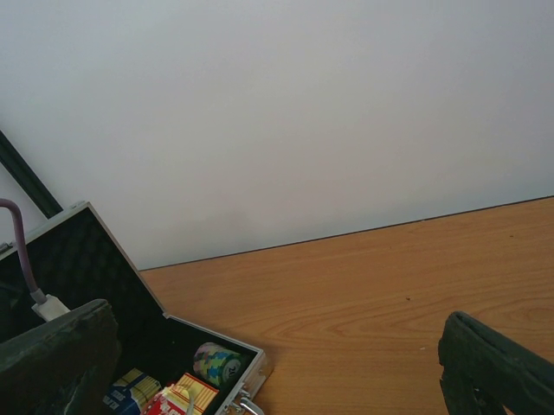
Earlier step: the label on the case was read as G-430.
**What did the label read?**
G-430

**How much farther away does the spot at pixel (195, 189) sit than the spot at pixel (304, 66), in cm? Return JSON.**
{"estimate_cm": 17.1}

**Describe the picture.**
A black-lined case with silver edges holds small colourful items on a wood-look surface in front of a plain pale wall, with dark gripper fingers at the lower edges.

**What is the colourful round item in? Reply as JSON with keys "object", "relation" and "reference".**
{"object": "colourful round item", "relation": "in", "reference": "black-lined case"}

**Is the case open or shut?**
Open

